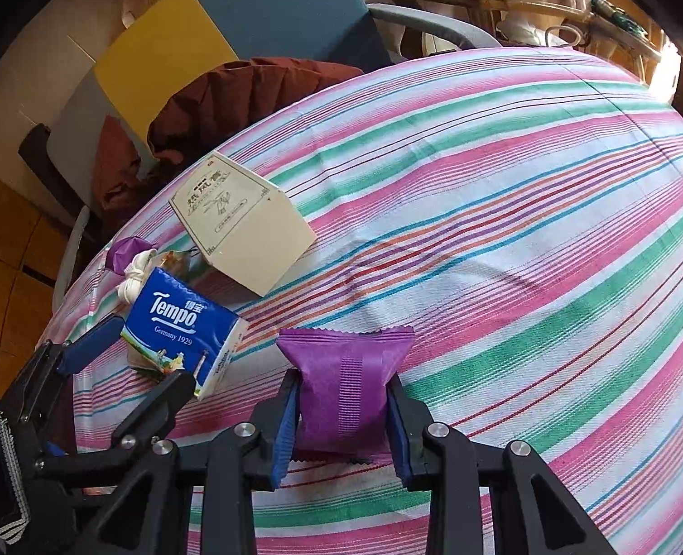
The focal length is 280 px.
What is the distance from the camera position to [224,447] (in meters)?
0.07

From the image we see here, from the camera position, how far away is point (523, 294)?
0.387 ft

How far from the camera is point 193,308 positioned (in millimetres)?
145

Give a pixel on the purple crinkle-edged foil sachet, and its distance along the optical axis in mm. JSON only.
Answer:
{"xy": [345, 377], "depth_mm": 101}

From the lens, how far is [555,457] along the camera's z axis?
77 millimetres

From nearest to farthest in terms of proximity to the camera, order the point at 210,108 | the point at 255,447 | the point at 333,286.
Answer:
the point at 255,447 < the point at 333,286 < the point at 210,108

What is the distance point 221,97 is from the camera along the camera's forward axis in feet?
1.14

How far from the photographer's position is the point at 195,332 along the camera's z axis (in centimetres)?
14.1

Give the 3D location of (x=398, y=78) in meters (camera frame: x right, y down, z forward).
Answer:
(0.058, -0.210, 0.232)

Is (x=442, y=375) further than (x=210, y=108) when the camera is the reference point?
No

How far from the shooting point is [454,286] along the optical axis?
0.431ft

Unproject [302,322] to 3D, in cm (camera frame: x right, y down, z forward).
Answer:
(-2.1, 2.5, 15.1)

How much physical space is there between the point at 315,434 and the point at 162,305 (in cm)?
11.7

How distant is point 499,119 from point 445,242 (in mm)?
131

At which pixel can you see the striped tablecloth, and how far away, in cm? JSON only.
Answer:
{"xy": [524, 259], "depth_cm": 12.4}

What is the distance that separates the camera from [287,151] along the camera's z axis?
0.23m

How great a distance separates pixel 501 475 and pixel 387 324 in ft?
0.29

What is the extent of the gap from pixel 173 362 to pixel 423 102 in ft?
0.89

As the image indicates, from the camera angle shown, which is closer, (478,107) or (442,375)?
(442,375)
